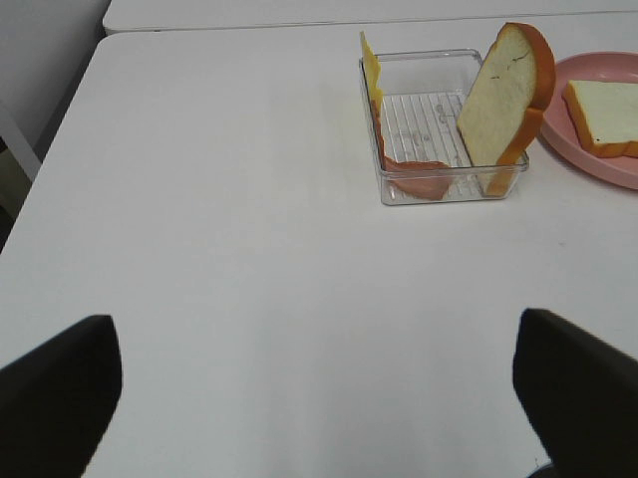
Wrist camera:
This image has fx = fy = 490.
in the picture how much farther away the spot at pixel 316,90 is than the spot at pixel 564,230 -> The distance from the camera to the spot at pixel 316,90 minus the distance to the spot at pixel 564,230 comes out to 14.5 centimetres.
In terms of distance to the camera, which is greater: the spot at pixel 625,75 or the spot at pixel 141,337? -> From the camera's viewpoint, the farther of the spot at pixel 625,75 and the spot at pixel 141,337 is the spot at pixel 625,75.
Does the spot at pixel 96,433 appear closer to the camera than the spot at pixel 610,390 in this picture? True or false? -> false
Let me know whether the spot at pixel 531,106 is farther from the camera than 54 centimetres. True or false? -> false
Tell me how far it is between the spot at pixel 610,390 and the spot at pixel 625,75. -> The 3D distance between the spot at pixel 610,390 and the spot at pixel 625,75 comes to 61.4 centimetres.
How far apart, point to point, are the spot at pixel 141,337 and the spot at pixel 316,90? -> The distance from the spot at pixel 141,337 to the spot at pixel 316,90 is 35.2 centimetres.
